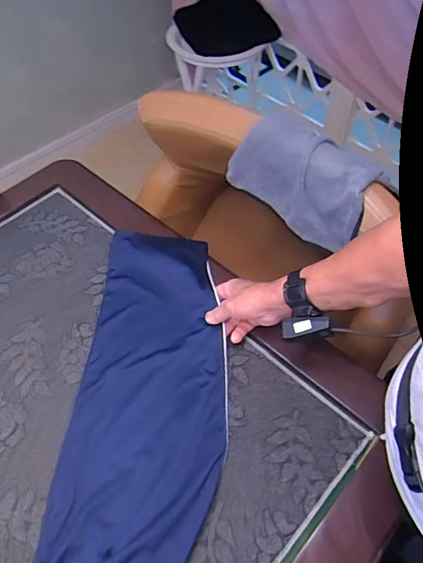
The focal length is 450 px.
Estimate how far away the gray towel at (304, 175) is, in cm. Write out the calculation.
Opposite edges: (234, 152), (360, 225)
Real size ~ 23.6 cm
Size in the image = sqrt((360 - 234)**2 + (225 - 152)**2) = 146 px
Depth = focal length * real size / size in the image = 450 * 23.6 / 146 = 72.7 cm
